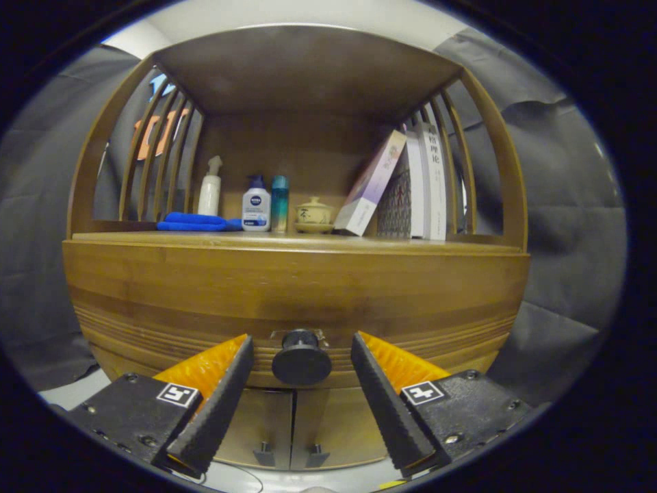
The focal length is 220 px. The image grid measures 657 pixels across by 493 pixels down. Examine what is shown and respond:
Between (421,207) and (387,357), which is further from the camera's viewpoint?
(421,207)

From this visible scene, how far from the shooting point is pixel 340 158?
0.501 meters

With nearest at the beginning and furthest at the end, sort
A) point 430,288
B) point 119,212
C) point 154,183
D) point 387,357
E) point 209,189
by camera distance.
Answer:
point 387,357 → point 430,288 → point 119,212 → point 154,183 → point 209,189

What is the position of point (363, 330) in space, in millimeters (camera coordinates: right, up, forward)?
(28, -74, 158)

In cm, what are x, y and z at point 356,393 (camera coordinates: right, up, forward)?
(3.1, -15.2, 15.5)

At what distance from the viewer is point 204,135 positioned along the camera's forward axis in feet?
1.414

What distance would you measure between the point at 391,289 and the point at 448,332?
9.2 cm

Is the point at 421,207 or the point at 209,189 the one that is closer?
the point at 421,207

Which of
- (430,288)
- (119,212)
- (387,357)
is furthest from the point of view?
(119,212)

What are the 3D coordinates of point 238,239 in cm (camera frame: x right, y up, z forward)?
(-6.4, 0.6, 14.7)

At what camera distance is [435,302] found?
16.7cm

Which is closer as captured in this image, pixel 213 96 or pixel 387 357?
pixel 387 357

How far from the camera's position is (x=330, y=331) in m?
0.154

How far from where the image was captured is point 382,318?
0.160m

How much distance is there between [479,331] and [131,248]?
34.9cm

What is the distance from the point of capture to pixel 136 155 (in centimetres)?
20.7

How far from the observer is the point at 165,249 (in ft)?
0.427

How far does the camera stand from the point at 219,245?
0.462 ft

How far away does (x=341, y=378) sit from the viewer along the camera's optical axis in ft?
0.502

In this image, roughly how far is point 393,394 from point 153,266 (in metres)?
0.181

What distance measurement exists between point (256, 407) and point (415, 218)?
15.18 inches

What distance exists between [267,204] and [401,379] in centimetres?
43.7

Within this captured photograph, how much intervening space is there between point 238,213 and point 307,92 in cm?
37.0
